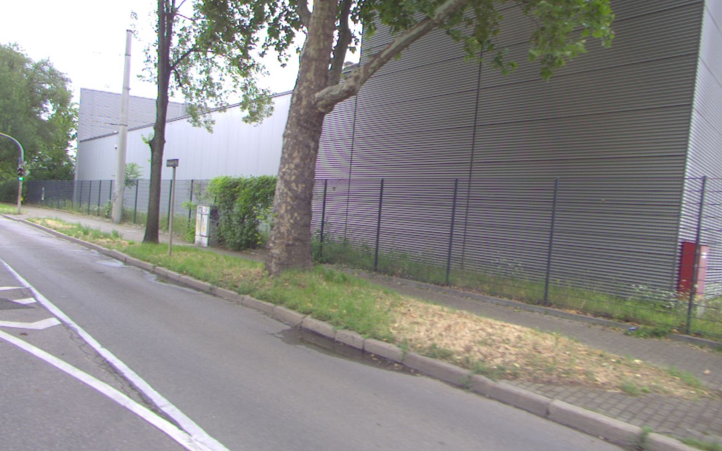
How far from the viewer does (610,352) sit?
6630 millimetres

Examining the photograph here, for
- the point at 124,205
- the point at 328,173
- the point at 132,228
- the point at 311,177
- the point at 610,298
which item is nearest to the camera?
the point at 311,177

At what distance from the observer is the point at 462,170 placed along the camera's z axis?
47.9 ft

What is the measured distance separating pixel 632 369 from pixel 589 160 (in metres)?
7.31

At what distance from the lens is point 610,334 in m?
7.82

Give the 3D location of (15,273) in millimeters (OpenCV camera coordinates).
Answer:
(-6981, 943, 9811)

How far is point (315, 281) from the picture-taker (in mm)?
8809

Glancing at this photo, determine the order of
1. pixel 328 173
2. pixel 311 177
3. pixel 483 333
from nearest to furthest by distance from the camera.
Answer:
pixel 483 333 → pixel 311 177 → pixel 328 173

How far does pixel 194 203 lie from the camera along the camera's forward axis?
21.5m

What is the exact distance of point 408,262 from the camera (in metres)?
12.9

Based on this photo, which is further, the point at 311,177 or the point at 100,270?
the point at 100,270

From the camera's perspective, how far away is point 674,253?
10217 millimetres

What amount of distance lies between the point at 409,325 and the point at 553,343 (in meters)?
2.02

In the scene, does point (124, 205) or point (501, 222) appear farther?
point (124, 205)

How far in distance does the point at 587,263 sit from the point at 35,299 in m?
11.5

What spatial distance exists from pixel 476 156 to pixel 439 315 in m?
7.72

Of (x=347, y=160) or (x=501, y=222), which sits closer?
(x=501, y=222)

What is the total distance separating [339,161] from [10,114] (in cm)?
4104

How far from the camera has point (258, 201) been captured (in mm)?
17692

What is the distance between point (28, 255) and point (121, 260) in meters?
2.22

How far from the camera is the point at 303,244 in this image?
369 inches

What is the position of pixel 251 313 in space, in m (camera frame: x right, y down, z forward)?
(-1.90, 1.49, 8.28)

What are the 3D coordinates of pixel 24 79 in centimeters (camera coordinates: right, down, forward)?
(-3466, -1451, 5083)
